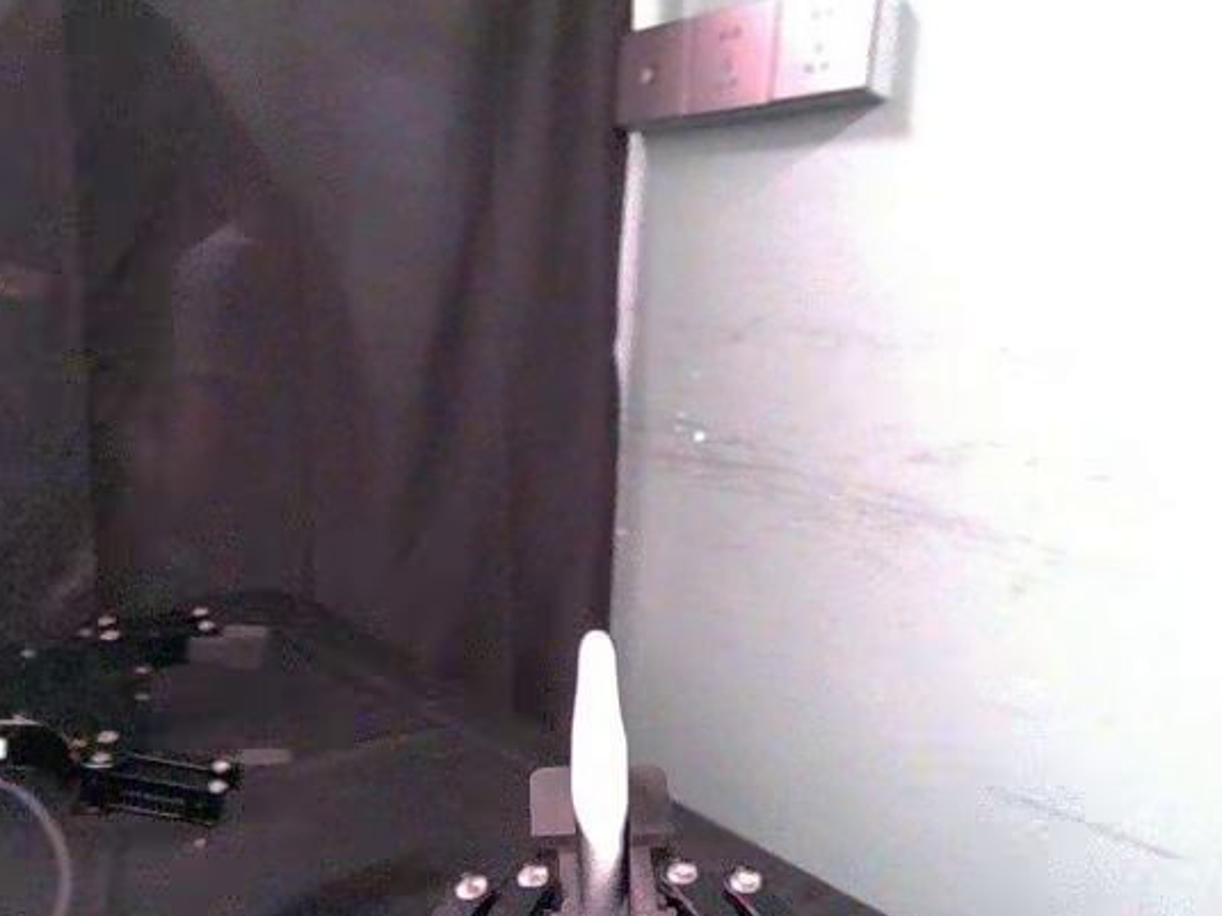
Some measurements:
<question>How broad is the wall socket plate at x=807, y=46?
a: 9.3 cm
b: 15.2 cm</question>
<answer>a</answer>
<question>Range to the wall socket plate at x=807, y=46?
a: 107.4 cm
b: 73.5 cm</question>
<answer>b</answer>
